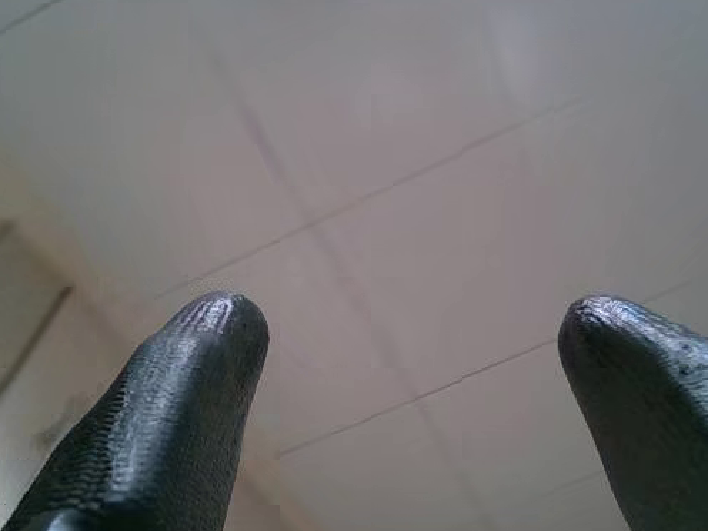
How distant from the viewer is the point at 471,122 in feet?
1.57

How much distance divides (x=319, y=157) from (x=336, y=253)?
0.10 meters

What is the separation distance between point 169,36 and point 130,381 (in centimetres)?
43.1

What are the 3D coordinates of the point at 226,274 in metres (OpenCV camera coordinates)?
(-0.121, 0.008, 0.555)

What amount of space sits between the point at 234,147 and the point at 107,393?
1.446 feet

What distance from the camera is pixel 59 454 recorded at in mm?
61

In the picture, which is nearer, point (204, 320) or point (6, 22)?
point (204, 320)

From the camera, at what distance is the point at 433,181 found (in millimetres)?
508

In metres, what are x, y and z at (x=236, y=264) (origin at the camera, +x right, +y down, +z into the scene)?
(-0.110, -0.001, 0.549)

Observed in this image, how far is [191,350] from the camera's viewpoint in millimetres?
76

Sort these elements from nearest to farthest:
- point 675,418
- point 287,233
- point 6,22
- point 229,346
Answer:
point 675,418
point 229,346
point 6,22
point 287,233

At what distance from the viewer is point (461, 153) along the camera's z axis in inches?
19.45

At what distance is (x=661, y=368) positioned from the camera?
0.07 m

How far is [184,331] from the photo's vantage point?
3.16 inches

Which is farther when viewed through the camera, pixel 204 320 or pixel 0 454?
pixel 0 454

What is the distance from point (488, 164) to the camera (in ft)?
1.64

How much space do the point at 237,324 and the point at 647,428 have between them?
0.06 m

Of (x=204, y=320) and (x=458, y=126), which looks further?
(x=458, y=126)

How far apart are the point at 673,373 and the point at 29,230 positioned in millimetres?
502

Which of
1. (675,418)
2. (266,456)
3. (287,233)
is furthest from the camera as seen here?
(266,456)

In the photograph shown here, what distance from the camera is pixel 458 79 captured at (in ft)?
1.50

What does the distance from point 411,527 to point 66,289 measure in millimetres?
565

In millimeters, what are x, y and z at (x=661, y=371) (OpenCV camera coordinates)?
(39, 13, 71)
